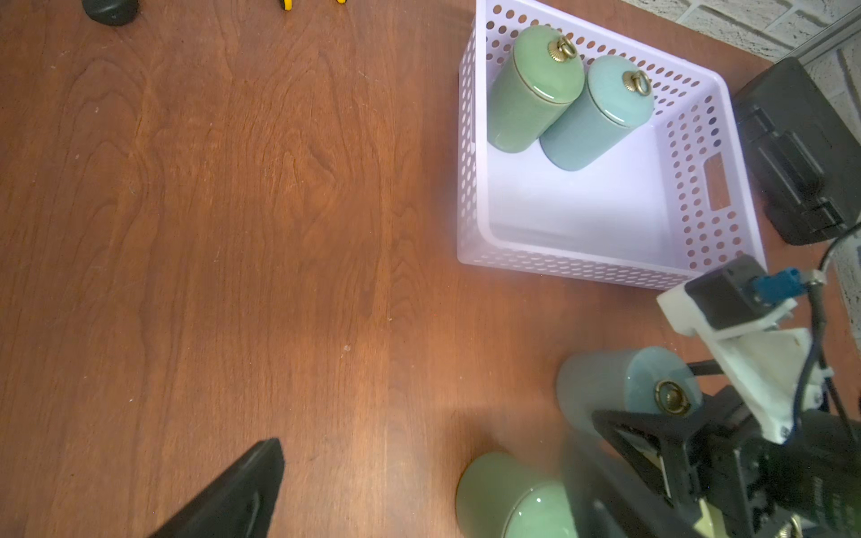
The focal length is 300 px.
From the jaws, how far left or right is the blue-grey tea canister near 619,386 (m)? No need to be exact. right by 0.15 meters
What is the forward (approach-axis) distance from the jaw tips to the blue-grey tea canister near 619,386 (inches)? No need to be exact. 4 inches
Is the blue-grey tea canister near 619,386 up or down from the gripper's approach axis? down
